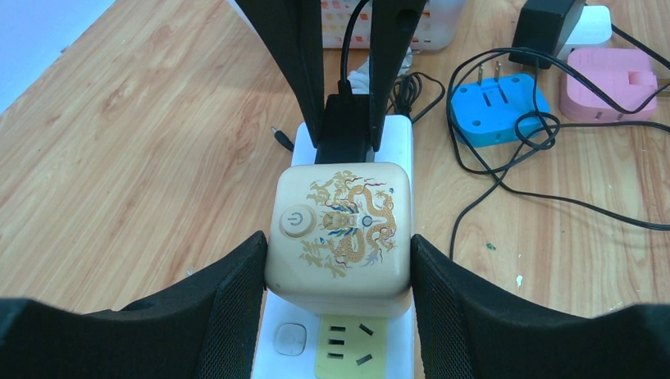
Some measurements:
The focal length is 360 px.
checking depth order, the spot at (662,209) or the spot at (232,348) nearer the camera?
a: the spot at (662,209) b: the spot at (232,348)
b: the spot at (232,348)

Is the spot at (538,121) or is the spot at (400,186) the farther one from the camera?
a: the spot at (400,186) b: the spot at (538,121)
b: the spot at (538,121)

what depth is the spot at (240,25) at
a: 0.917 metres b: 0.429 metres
b: 0.429 metres

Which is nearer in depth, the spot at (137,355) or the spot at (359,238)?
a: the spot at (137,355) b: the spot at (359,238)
a: the spot at (137,355)

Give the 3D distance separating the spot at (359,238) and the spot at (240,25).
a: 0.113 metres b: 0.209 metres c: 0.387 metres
c: 0.387 metres

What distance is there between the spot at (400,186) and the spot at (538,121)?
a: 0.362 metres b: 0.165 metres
b: 0.165 metres

